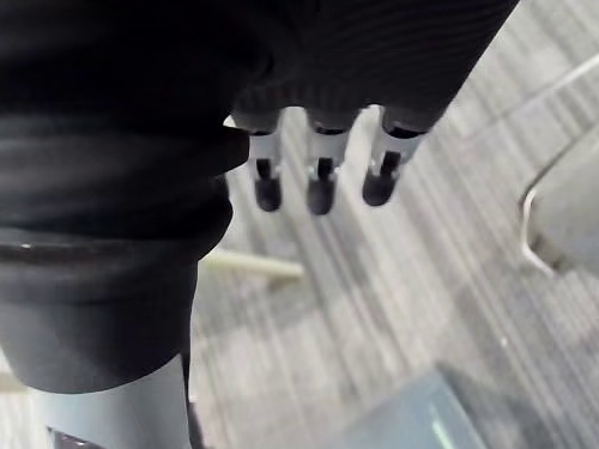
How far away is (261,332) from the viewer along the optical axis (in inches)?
27.15

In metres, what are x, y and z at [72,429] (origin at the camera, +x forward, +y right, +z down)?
(0.061, -0.038, 0.034)

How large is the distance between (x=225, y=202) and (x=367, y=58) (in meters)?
0.04

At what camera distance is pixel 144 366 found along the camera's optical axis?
0.06 metres

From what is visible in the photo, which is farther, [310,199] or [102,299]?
[310,199]

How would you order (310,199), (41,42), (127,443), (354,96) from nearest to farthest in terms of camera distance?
1. (41,42)
2. (127,443)
3. (354,96)
4. (310,199)

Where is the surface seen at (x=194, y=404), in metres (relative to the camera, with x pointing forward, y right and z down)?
(0.773, -0.223, 0.384)

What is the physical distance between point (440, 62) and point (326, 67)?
26mm

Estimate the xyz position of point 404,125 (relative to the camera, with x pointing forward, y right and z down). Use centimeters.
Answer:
(12.5, 3.6, -3.4)

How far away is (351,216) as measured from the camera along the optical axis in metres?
0.62

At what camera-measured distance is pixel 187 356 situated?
0.07 meters

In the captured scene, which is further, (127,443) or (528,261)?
(528,261)

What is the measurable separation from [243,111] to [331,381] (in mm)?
579

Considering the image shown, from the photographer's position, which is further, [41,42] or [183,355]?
[183,355]

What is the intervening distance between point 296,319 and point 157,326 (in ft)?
2.00

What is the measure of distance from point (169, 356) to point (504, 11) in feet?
0.30

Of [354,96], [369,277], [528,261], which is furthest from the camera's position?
[369,277]

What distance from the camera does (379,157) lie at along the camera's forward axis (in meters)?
0.16

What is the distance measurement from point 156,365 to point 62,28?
0.170ft

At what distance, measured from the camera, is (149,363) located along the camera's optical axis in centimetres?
6.3

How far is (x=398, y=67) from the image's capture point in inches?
3.23

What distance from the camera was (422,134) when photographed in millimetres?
135

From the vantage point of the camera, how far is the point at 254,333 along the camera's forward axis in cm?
69.9
